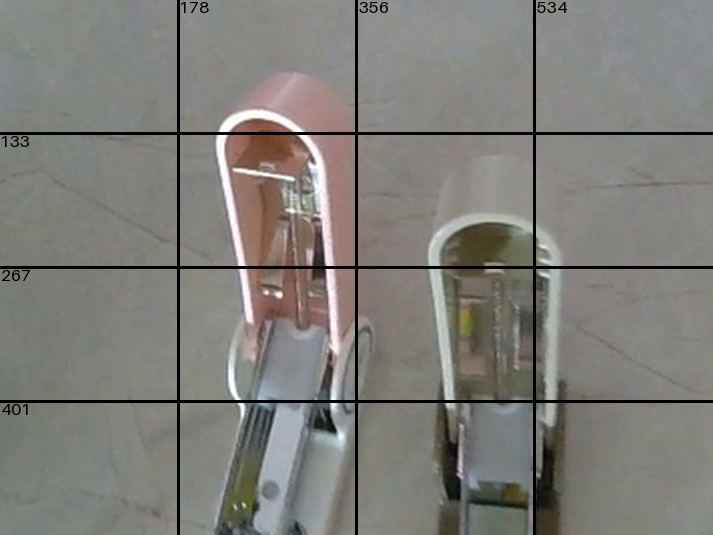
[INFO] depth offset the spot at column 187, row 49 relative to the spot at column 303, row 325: 52 mm
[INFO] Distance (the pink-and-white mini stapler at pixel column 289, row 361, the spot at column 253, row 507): 34 mm
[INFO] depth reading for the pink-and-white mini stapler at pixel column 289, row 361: 177 mm
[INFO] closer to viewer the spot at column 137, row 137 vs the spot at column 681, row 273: the spot at column 681, row 273
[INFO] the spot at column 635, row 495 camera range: 173 mm
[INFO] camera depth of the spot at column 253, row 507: 174 mm
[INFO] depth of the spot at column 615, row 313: 184 mm
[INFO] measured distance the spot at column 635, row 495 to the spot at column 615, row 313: 42 mm
